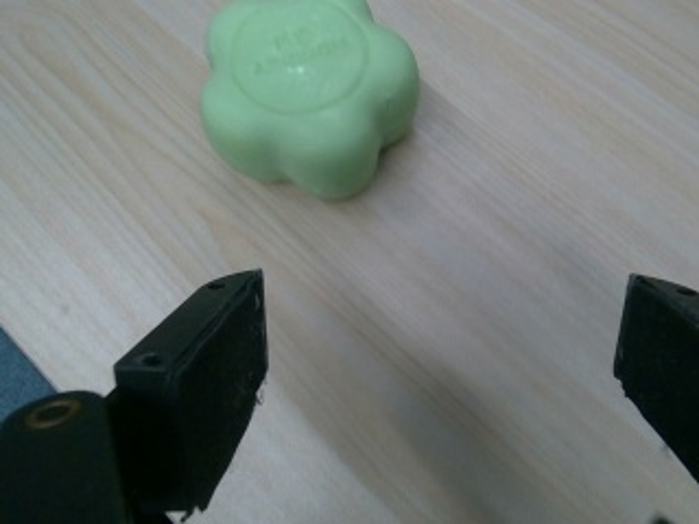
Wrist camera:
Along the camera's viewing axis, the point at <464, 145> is 16.2 centimeters out.
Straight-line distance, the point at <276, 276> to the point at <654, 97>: 14.9 centimeters.
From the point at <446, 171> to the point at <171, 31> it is 11.6 centimeters.
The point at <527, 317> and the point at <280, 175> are 8.9 centimeters apart.
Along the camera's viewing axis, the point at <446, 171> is 16.0 centimeters out.
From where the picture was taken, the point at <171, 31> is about 18.3 centimeters away.
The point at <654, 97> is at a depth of 16.2 centimeters.
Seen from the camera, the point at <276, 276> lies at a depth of 15.5 centimeters.
